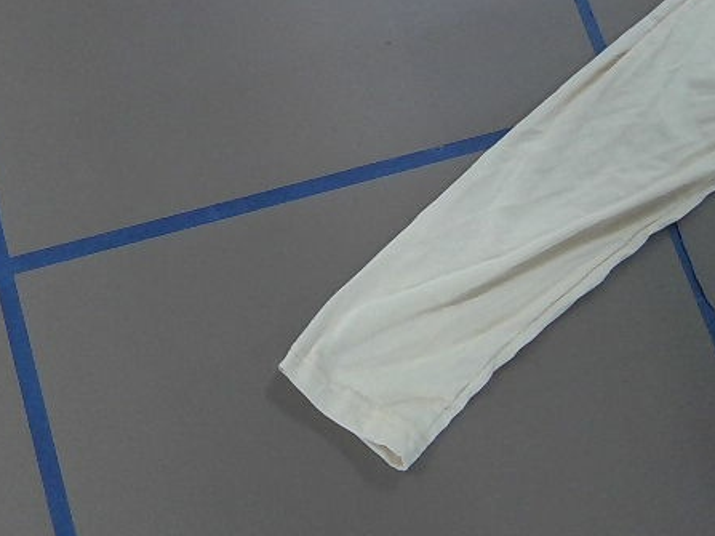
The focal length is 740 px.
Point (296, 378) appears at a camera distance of 41.5cm.
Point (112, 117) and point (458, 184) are 21.2cm apart.
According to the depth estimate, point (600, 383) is 45.6cm from the camera.
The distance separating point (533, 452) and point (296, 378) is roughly 14.6cm.
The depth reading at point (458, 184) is 46.2cm.
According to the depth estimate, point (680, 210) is 48.5cm from the camera.
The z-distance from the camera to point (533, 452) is 44.0cm.
